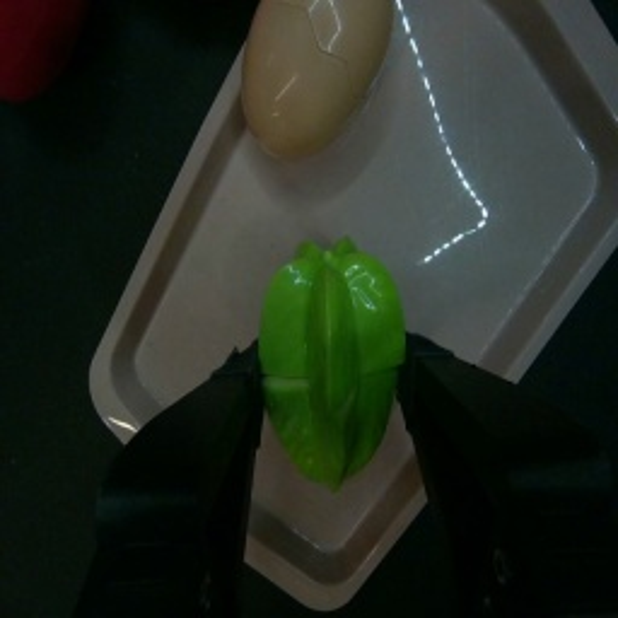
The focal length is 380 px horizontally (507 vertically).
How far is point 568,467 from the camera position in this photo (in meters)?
0.071

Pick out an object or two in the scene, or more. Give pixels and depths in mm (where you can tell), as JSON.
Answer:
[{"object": "pink board", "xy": [172, 339], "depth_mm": 181}, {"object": "starfruit", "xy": [334, 363]}]

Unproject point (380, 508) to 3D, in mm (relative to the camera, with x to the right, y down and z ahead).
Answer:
(35, 76, 191)

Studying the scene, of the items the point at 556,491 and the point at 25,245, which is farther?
the point at 25,245

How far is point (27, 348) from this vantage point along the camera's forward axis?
0.616ft

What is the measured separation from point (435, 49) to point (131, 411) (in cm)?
18.1

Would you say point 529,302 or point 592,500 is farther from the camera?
point 529,302

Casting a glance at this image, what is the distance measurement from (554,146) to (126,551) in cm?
18.1

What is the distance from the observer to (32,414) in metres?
0.194

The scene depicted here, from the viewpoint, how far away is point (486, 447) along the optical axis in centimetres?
7.8

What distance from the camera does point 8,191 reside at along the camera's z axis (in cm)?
17.3

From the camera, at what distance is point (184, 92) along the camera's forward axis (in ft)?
0.526

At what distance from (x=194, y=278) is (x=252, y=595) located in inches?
5.26

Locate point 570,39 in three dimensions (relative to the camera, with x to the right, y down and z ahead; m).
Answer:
(0.095, -0.073, 0.137)

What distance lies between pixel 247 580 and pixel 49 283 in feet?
0.501

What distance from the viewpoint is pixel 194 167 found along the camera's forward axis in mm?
156

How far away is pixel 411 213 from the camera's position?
16.5 centimetres

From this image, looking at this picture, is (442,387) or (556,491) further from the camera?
(442,387)
